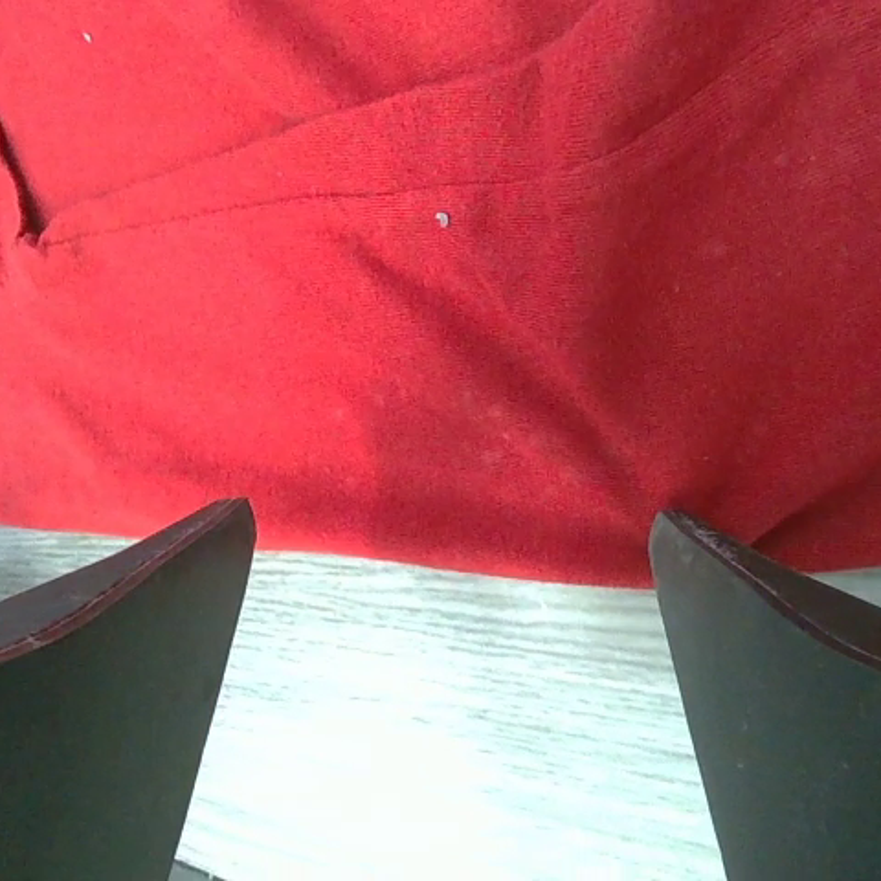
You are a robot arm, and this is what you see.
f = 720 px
Looking down the gripper's axis, the fingertips are behind the red cloth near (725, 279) by 1 in.
Lining my fingers up with the red cloth takes a sideways move of 2 in right.
